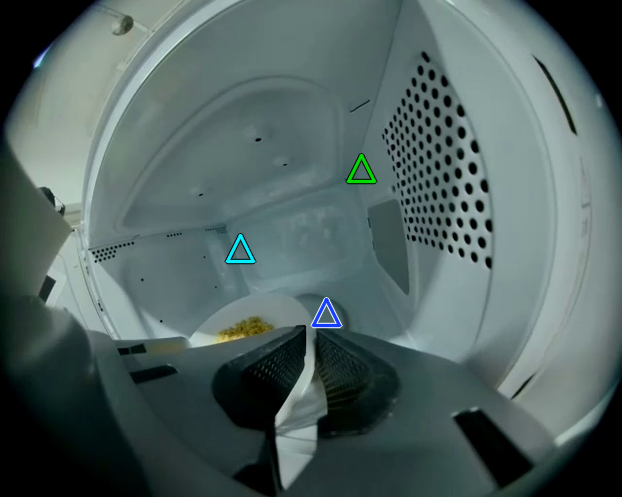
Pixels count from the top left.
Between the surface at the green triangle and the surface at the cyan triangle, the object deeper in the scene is the surface at the cyan triangle.
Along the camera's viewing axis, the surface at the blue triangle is 0.193 m out.
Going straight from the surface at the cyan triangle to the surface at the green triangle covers 0.293 m.
